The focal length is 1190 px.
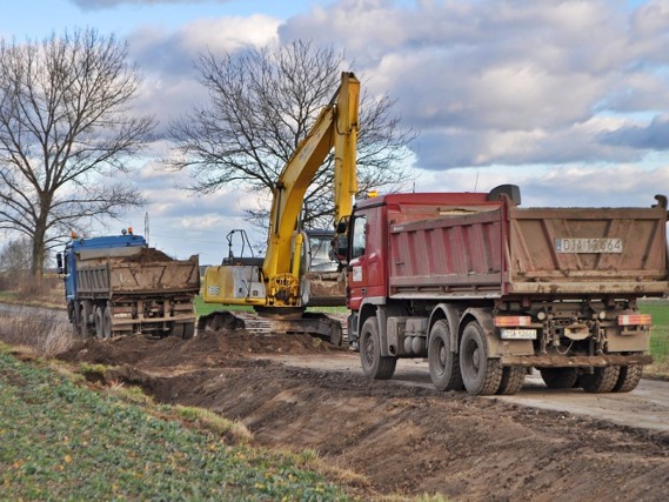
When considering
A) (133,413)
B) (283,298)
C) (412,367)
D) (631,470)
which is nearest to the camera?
(631,470)

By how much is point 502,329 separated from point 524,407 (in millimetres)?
1130

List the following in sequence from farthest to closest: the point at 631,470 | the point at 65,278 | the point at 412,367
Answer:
the point at 65,278, the point at 412,367, the point at 631,470

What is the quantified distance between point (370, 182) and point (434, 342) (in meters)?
23.6

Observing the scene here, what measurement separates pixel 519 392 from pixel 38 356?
12.0 metres

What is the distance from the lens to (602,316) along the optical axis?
1604cm

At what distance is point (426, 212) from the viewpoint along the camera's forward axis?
19.3 m

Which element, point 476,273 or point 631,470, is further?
point 476,273

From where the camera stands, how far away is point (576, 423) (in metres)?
13.5

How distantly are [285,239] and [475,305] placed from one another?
40.7 feet

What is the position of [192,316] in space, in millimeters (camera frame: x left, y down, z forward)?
(3931, 1819, 32893)

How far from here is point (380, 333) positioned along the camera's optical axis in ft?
63.8

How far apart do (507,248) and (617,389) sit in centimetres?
331

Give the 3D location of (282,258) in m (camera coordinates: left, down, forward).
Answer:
(1.25, 0.17, 28.76)

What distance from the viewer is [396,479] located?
13315mm

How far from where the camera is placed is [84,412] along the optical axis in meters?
15.2

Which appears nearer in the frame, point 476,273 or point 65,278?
point 476,273

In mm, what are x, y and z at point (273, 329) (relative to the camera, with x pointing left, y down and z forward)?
(1461, 1882, 28448)

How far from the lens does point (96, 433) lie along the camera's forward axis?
42.9 ft

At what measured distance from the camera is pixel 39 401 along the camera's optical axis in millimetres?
16267

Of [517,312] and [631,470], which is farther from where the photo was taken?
[517,312]

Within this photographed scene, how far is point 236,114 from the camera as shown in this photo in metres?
42.4

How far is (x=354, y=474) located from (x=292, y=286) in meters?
15.5
